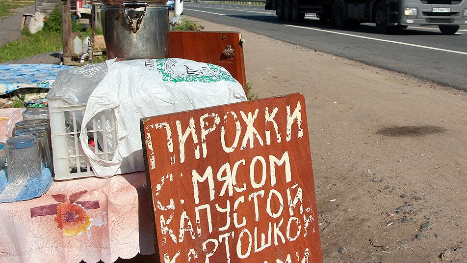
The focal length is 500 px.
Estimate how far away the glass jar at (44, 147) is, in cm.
239.6
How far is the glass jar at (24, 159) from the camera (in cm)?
219.9
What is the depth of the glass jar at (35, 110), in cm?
275.4
